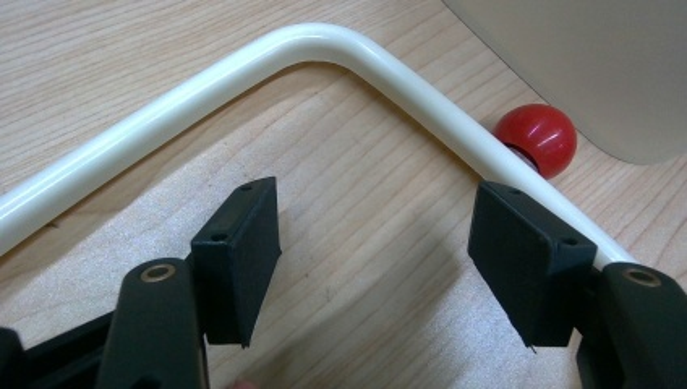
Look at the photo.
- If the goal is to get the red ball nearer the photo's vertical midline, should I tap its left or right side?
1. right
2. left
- 1
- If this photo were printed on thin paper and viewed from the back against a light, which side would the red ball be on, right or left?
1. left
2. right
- 1
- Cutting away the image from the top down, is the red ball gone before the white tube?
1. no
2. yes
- 1
